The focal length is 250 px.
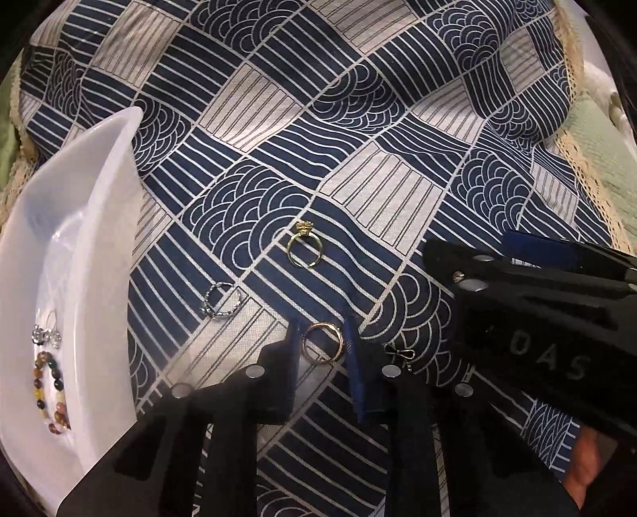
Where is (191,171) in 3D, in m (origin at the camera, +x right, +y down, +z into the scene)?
(-0.104, -0.076, 0.172)

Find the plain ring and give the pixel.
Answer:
[321, 343]

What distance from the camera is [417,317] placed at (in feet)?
0.424

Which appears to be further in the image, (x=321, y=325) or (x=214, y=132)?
(x=214, y=132)

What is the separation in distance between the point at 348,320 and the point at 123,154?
0.510 feet

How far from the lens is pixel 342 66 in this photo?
16.3 centimetres

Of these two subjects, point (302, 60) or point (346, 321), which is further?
point (302, 60)

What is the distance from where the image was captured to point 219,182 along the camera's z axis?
0.546ft

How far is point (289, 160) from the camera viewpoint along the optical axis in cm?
17.4

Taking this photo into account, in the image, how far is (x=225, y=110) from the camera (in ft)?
0.590

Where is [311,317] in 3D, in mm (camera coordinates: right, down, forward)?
(-3, 28, 129)

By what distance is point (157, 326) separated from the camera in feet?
0.407

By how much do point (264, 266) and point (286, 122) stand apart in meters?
0.140

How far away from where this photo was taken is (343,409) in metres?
0.108

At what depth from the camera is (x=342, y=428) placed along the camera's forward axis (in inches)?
4.11

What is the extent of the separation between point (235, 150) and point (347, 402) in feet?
0.651

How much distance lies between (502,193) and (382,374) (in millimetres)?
195

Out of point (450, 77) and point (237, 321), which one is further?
point (450, 77)
